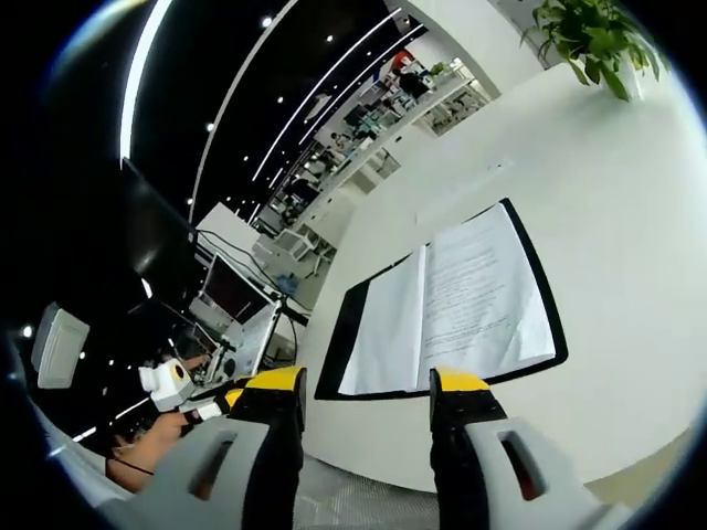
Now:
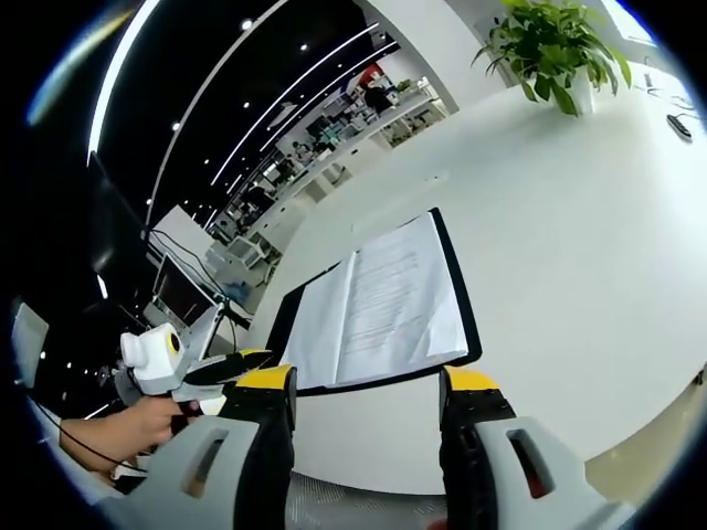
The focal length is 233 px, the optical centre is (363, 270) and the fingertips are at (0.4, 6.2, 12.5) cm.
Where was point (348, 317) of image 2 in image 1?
[426, 317]
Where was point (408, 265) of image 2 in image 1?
[488, 260]
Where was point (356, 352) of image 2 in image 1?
[439, 355]
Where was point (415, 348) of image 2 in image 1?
[506, 351]
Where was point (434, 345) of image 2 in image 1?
[526, 348]
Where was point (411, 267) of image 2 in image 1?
[492, 263]
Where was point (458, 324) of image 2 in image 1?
[546, 325]
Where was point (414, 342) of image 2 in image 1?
[505, 345]
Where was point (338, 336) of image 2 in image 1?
[416, 337]
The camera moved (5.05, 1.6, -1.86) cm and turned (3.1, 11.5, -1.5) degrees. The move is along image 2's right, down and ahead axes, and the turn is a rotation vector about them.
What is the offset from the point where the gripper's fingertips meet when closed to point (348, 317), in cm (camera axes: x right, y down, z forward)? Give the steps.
In image 1: (426, 317)
Lens distortion: too large to triangulate
Estimated depth ≈ 38.1 cm
Right of the camera ≈ -2.4 cm
Down from the camera ≈ 7.9 cm
From the fingertips = (right, down, depth) - fingertips = (-2.4, 7.9, 38.1) - (0.4, 6.2, 12.5) = (-2.8, 1.7, 25.6) cm
Is that point where the fingertips would close? no
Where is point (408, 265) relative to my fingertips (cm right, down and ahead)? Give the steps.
In image 1: (488, 260)
Lens distortion: too large to triangulate
Estimated depth ≈ 37.2 cm
Right of the camera ≈ 7.3 cm
Down from the camera ≈ -0.7 cm
From the fingertips = (right, down, depth) - fingertips = (7.3, -0.7, 37.2) - (0.4, 6.2, 12.5) = (6.9, -6.9, 24.7) cm
Is that point where the fingertips would close? no
